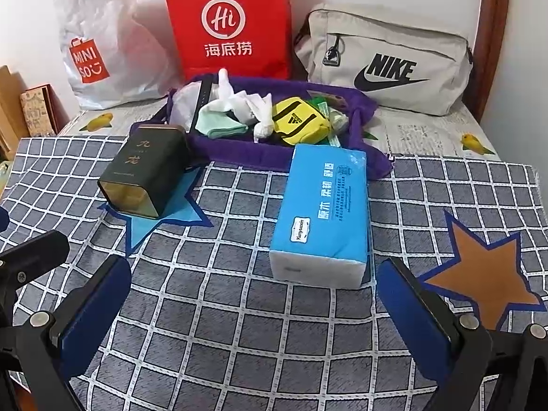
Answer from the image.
Estimate the blue tissue pack at 320,240's real width, not how big it looks in the image. I need it in millimeters. Reply in plain English.

About 87 mm, judging by the image.

Which object, the purple fabric tray at 239,150 or the blue tissue pack at 320,240, has more distance to the camera? Reply in plain English.

The purple fabric tray, I'd say.

